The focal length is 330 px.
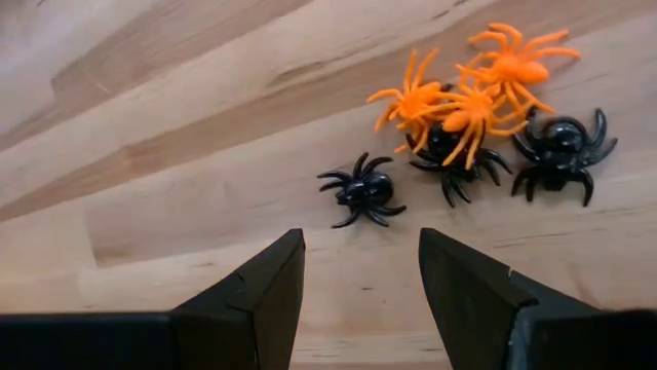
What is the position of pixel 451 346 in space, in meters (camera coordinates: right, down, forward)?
(0.029, 0.041, 0.082)

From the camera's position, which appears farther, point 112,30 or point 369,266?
point 112,30

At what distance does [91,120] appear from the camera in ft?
0.61

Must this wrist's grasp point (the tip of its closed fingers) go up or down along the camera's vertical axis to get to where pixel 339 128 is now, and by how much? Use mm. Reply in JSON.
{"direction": "up", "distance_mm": 40}

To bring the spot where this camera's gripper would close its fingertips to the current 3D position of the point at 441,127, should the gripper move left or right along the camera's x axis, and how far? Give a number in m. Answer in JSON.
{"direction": "right", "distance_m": 0.025}

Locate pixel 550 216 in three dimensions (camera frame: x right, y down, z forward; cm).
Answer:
(6.9, 1.0, 10.4)

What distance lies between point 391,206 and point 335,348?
0.07 meters

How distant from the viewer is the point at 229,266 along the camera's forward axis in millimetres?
160

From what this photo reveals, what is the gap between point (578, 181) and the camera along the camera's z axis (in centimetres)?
9.9

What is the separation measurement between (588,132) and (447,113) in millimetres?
41

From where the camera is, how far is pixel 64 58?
0.19 metres

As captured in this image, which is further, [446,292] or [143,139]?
[143,139]

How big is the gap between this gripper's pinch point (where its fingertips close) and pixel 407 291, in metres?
0.03

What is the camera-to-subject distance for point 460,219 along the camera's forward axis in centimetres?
11.5

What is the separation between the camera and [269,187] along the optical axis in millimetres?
145

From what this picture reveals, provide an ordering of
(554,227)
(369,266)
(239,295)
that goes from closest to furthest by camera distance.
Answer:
(239,295) → (554,227) → (369,266)

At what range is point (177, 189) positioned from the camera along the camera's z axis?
167mm

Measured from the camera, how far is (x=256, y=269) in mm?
73

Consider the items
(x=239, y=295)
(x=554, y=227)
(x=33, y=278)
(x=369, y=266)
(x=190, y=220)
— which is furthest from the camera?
(x=33, y=278)

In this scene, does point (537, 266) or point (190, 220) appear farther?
point (190, 220)

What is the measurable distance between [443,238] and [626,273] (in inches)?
2.29

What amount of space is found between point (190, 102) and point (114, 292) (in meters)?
0.13

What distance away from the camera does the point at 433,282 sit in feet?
0.30

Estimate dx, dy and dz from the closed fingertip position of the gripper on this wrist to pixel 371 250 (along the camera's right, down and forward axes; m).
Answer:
(0.004, 0.007, 0.021)

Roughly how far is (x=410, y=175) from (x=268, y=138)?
62mm

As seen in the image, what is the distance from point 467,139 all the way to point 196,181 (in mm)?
124

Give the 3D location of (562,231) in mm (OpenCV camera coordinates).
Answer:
(72, 15, 104)
